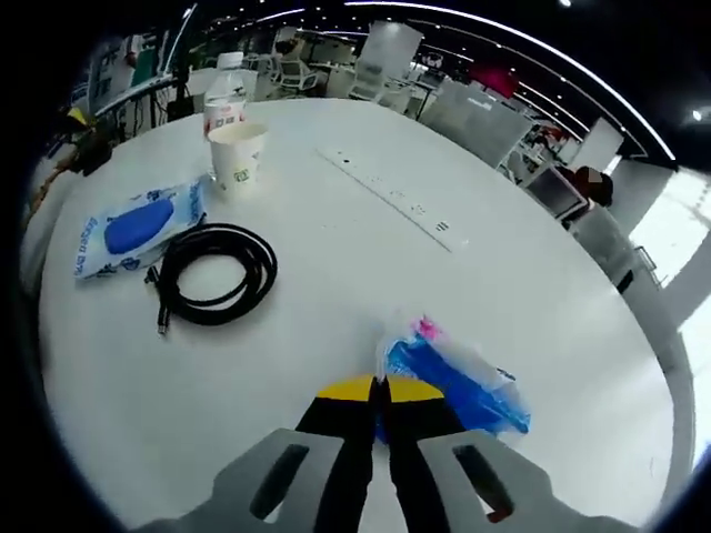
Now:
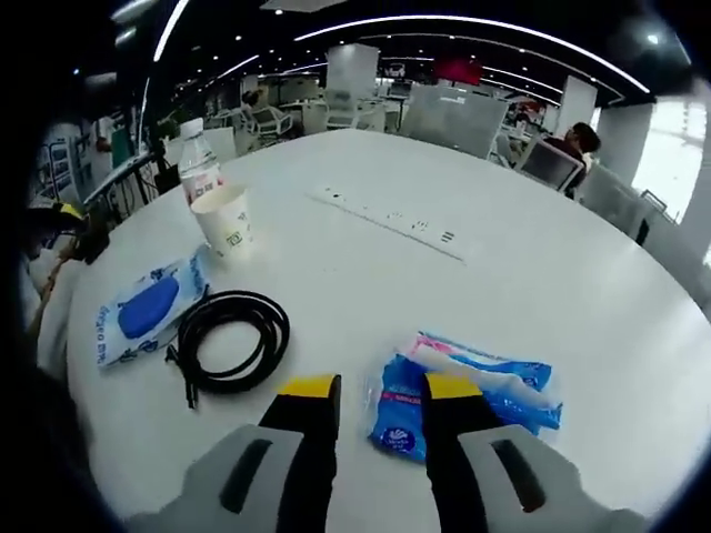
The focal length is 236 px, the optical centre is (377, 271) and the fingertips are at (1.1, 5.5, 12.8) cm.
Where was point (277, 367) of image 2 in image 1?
[256, 306]
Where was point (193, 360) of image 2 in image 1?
[173, 285]
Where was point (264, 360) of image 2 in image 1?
[245, 298]
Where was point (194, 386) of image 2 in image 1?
[168, 311]
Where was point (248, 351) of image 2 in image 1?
[230, 286]
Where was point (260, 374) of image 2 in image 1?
[238, 311]
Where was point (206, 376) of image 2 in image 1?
[182, 303]
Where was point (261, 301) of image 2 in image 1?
[254, 240]
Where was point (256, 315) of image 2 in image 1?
[245, 253]
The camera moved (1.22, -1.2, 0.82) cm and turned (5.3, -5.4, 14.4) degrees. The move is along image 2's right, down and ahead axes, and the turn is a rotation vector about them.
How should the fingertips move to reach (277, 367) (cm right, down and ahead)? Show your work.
Match in image 1: (256, 306)
Lens distortion: too large to triangulate
Estimated depth ≈ 17.4 cm
Right of the camera ≈ -8.4 cm
Down from the camera ≈ 8.1 cm
Offset = (right, down, depth) − fingertips = (-8.4, 8.1, 17.4) − (1.1, 5.5, 12.8) = (-9.5, 2.6, 4.6) cm
Between the fingers? no
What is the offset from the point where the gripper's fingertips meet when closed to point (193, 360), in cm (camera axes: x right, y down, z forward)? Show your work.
Match in image 1: (173, 285)
Lens distortion: too large to triangulate
Estimated depth ≈ 14.9 cm
Right of the camera ≈ -16.1 cm
Down from the camera ≈ 7.8 cm
Offset = (right, down, depth) − fingertips = (-16.1, 7.8, 14.9) − (1.1, 5.5, 12.8) = (-17.2, 2.3, 2.1) cm
Between the fingers? no
